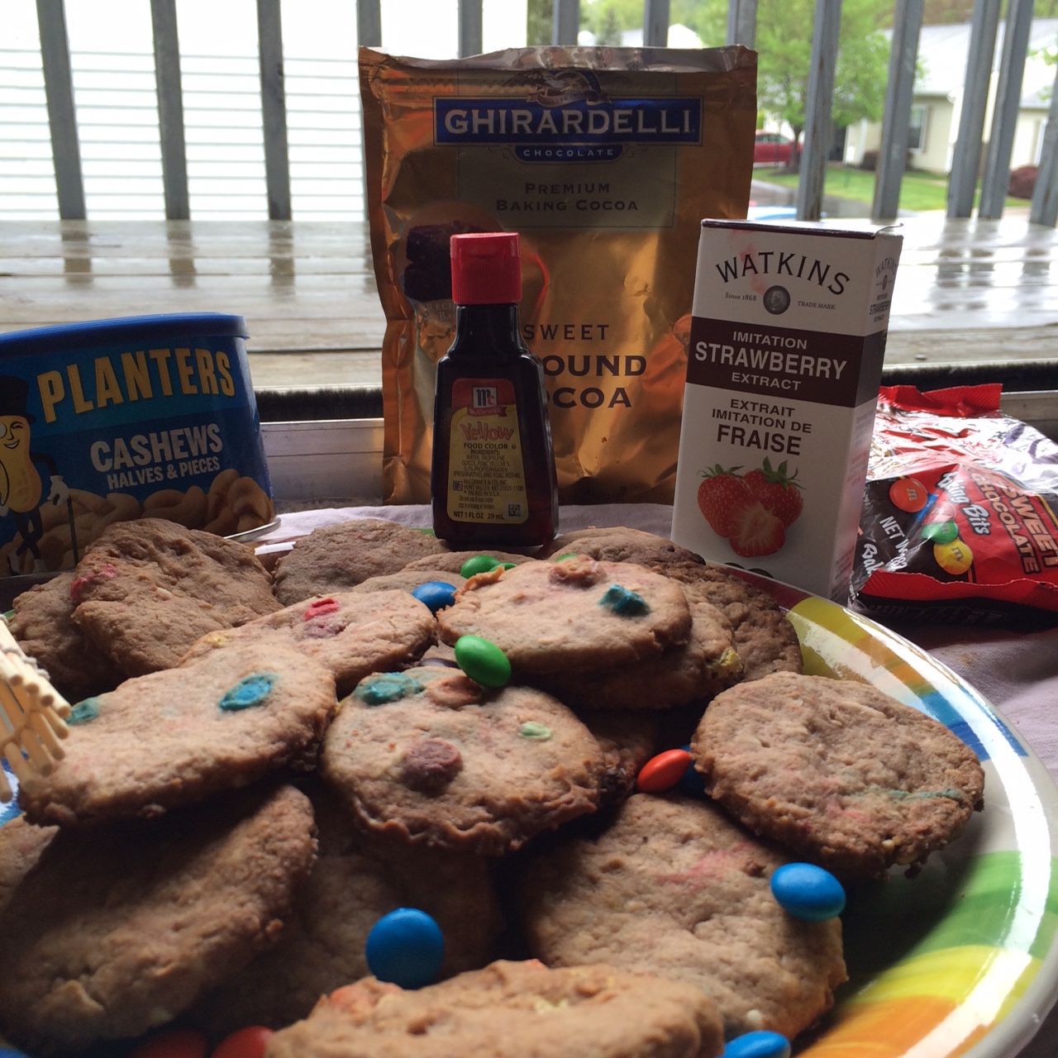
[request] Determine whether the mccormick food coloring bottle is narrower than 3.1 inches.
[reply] Yes
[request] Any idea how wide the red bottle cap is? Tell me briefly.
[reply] Around 0.8 inches across.
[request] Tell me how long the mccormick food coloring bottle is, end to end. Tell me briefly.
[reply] Probably 3.5 inches.
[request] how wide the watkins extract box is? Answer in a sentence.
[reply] I'd estimate 2.1 inches.
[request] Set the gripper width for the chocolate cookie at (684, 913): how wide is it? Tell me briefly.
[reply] Probably around 2.2 inches.
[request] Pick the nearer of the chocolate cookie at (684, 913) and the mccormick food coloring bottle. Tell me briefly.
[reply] The chocolate cookie, it seems.
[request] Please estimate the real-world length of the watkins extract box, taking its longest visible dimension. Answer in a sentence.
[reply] It measures roughly 3.8 inches.
